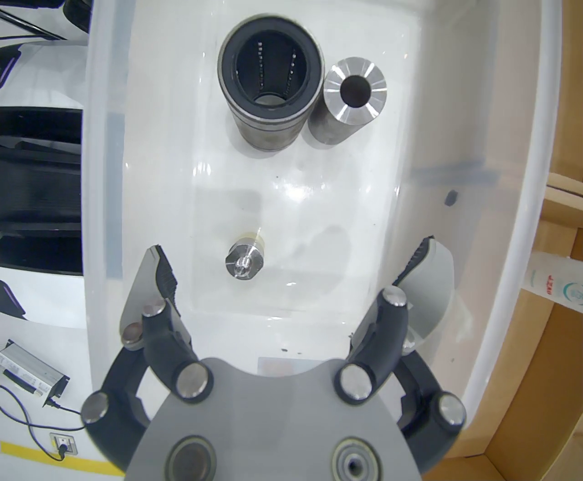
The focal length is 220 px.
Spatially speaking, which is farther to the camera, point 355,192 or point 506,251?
point 355,192

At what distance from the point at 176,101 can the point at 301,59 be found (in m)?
0.109

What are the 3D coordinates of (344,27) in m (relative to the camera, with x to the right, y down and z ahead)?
(0.047, -0.160, 0.161)

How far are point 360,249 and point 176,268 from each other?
162 millimetres

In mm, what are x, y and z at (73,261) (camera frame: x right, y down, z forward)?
(-446, 64, 438)

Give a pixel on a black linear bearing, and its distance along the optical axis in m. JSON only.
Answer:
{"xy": [268, 77], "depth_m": 0.136}

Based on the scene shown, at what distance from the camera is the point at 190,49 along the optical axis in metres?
0.158

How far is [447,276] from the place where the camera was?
8.4cm

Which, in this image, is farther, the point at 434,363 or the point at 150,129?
the point at 150,129

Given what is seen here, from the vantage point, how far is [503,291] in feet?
0.325

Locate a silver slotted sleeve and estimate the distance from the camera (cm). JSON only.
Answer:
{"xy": [352, 98], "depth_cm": 13.0}

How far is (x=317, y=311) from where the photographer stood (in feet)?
0.665

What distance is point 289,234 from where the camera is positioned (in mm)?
188

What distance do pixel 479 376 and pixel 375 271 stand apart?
0.103 m

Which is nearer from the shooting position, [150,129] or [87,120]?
[87,120]

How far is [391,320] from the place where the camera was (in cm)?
7.6

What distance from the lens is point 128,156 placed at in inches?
6.57

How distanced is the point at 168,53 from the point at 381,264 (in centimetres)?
24.5

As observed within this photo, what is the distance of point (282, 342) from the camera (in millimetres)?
206
